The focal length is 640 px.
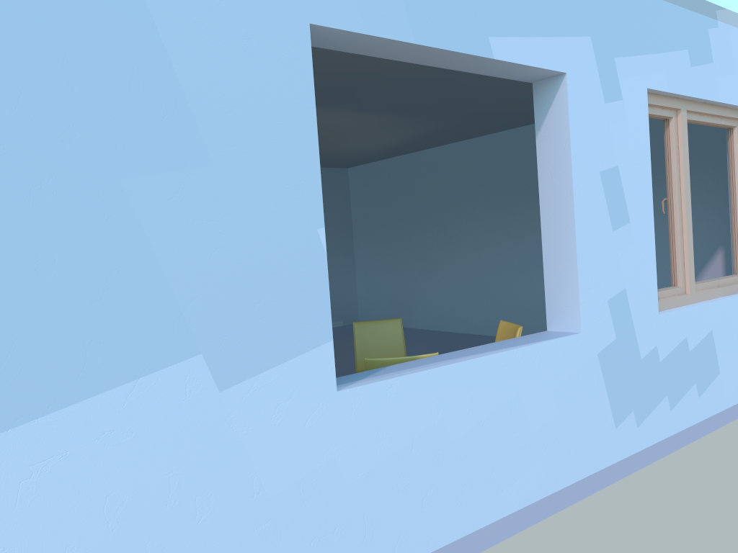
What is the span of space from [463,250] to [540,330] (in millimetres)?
1523

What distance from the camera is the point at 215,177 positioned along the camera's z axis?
1.95 m

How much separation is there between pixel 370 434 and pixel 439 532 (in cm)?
56

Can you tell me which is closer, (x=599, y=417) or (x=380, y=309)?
(x=599, y=417)

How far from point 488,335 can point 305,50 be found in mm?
6280

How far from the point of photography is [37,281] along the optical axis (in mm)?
1643

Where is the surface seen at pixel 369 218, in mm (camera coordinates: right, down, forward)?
(6, -896, 9873)

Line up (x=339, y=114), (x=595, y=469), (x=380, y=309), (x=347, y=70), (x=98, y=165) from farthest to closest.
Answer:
(x=380, y=309), (x=339, y=114), (x=347, y=70), (x=595, y=469), (x=98, y=165)

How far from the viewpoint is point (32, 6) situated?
1.64 m

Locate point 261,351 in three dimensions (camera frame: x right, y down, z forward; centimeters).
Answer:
(-34, 24, 204)

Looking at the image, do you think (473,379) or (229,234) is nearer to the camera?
(229,234)

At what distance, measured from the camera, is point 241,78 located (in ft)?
6.59

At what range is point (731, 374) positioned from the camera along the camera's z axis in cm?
419

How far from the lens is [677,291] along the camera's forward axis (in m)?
3.90

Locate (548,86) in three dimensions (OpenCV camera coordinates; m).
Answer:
(0.89, -0.94, 3.16)

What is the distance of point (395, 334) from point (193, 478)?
2.64 metres

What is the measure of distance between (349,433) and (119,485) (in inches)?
31.2

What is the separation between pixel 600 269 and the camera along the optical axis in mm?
3246

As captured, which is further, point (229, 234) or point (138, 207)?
point (229, 234)

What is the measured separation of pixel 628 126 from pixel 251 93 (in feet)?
7.42

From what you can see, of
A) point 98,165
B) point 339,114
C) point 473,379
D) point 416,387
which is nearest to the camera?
point 98,165

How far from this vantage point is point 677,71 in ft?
12.4

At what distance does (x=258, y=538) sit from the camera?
2.03 metres
